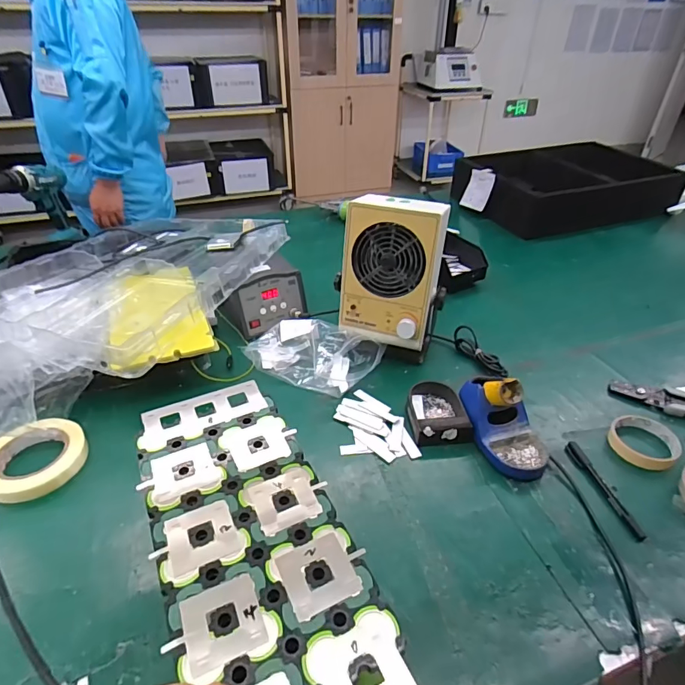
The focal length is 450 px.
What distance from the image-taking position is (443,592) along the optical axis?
447 mm

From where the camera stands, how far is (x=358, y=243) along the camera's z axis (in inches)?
26.16

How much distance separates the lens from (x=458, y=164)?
4.075 feet

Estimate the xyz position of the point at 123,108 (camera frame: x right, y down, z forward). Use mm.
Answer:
(-562, -599, 1141)

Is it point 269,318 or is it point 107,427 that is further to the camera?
point 269,318

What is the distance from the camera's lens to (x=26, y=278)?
0.749 m

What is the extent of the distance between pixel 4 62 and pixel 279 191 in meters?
1.443

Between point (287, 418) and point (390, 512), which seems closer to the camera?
point (390, 512)

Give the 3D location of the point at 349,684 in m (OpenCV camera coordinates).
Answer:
(0.005, 0.207, 0.269)

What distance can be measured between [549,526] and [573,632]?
0.360 ft

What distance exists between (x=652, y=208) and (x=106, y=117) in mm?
1418

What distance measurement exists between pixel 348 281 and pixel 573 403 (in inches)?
15.14

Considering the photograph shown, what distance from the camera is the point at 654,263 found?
101.4 centimetres

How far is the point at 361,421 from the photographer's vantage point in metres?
0.626

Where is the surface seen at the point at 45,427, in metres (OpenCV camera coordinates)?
(-0.391, 0.112, 0.587)

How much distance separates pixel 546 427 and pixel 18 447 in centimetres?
70.9

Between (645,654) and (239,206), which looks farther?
(239,206)

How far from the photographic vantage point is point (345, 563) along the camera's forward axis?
0.330 metres

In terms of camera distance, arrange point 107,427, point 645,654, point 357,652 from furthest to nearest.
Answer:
point 107,427 > point 645,654 > point 357,652

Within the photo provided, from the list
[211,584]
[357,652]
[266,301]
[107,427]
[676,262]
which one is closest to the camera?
[357,652]

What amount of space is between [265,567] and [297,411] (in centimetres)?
32.3

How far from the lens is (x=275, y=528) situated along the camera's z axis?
0.354m

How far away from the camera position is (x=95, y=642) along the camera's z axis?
40.8 cm
